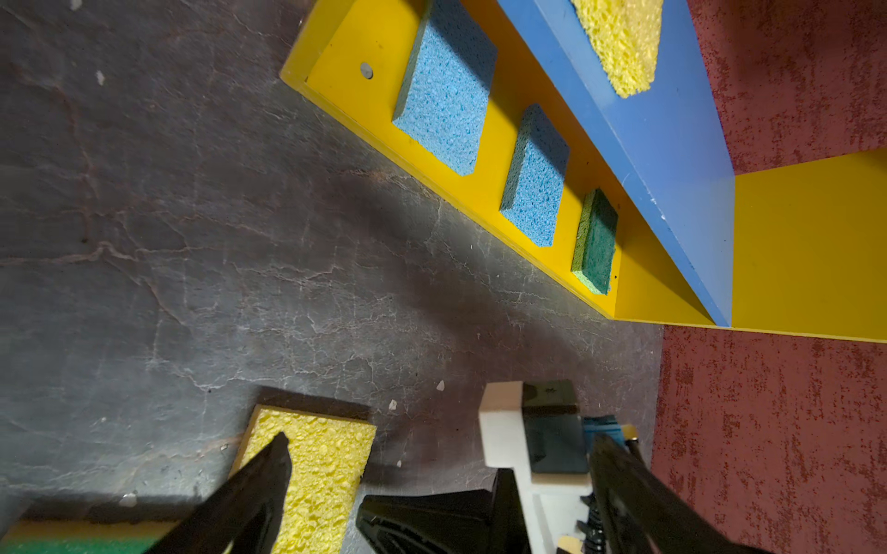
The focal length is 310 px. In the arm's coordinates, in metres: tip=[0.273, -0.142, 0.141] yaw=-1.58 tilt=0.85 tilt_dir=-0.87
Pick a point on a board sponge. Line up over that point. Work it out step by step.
Board sponge: pixel (623, 43)
Spot straight below the gripper: (296, 370)
Offset right in the image ~ 0.089 m
Offset up in the image ~ 0.150 m
Image right, in the arm's axes = (cos(yaw), sin(yaw)) = (cos(-1.58), sin(-1.58)) = (-0.009, -1.000)
Image up, in the arm's axes = (-sin(yaw), cos(yaw)) = (1.000, -0.009)
Move = offset right * image right + offset up * image up = 0.089 * (-0.009, -1.000) + 0.150 * (1.000, -0.009) = (0.149, -0.090) m
New position = tip + move = (0.273, -0.142) + (0.149, -0.090) = (0.422, -0.232) m
Distance to move = sqrt(0.149**2 + (-0.090)**2) = 0.174 m
Lined up before moving (within 0.02 m)? 0.174 >= 0.02, so no
